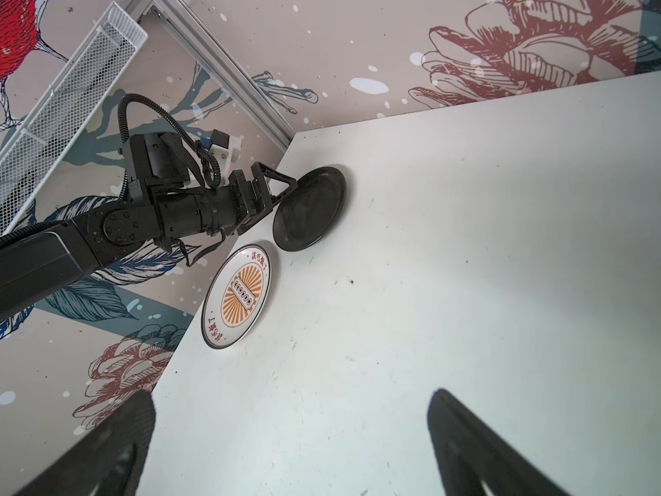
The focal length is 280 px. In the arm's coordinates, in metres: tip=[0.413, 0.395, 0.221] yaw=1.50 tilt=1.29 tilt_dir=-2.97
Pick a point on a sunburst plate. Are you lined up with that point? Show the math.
Sunburst plate: pixel (237, 296)
Where the gripper would land, going straight down: (462, 459)
Gap right in the image ≈ -0.278 m
Gap up in the image ≈ 0.241 m
Image right, in the arm's axes = (cos(yaw), sin(yaw)) = (cos(1.50), sin(1.50)) = (0.071, 0.997)
Image up, in the arm's axes = (-sin(yaw), cos(yaw)) = (-0.997, 0.071)
Move = gap right · image right + gap up · image up = -0.278 · (0.071, 0.997) + 0.241 · (-0.997, 0.071) = (-0.260, -0.260) m
Goal = tip + move = (0.413, 0.395) + (-0.260, -0.260) = (0.153, 0.135) m
Length of the move = √((-0.260)² + (-0.260)²) = 0.368 m
Lined up (within 0.02 m)? 0.368 ≥ 0.02, so no
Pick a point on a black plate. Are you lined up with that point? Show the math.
Black plate: pixel (310, 208)
Where the gripper would land, going straight down: (462, 459)
Gap right in the image ≈ -0.103 m
Gap up in the image ≈ 0.324 m
Image right, in the arm's axes = (cos(yaw), sin(yaw)) = (cos(1.50), sin(1.50)) = (0.071, 0.997)
Image up, in the arm's axes = (-sin(yaw), cos(yaw)) = (-0.997, 0.071)
Move = gap right · image right + gap up · image up = -0.103 · (0.071, 0.997) + 0.324 · (-0.997, 0.071) = (-0.330, -0.080) m
Goal = tip + move = (0.413, 0.395) + (-0.330, -0.080) = (0.083, 0.315) m
Length of the move = √((-0.330)² + (-0.080)²) = 0.340 m
Lined up (within 0.02 m)? 0.340 ≥ 0.02, so no
